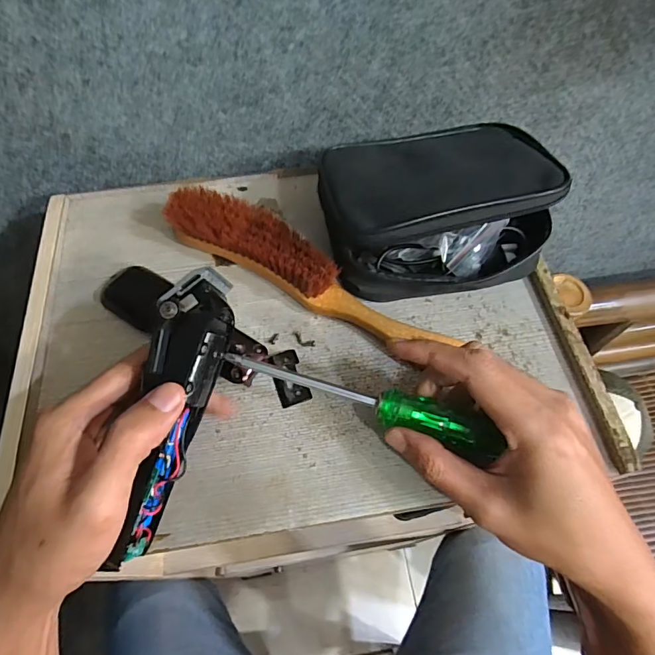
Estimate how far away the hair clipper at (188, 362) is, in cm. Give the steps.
Edge pixels: (143, 267), (143, 556)
True size ≈ 16.7 cm
Apparent size = 556 − 267 = 289 px
Focal length ≈ 440 px
Distance from the camera = focal length × true size / apparent size = 440 × 16.7 / 289 = 25.4 cm
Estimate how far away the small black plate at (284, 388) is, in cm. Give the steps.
Edge pixels: (279, 352), (298, 404)
True size ≈ 4.0 cm
Apparent size = √((298 − 279)² + (404 − 352)²) = 55 px
Distance from the camera = focal length × true size / apparent size = 440 × 4.0 / 55 = 32.0 cm
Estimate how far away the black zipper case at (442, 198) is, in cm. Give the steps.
Edge pixels: (324, 220), (571, 180)
True size ≈ 19.2 cm
Apparent size = √((571 − 324)² + (220 − 180)²) = 250 px
Distance from the camera = focal length × true size / apparent size = 440 × 19.2 / 250 = 33.8 cm
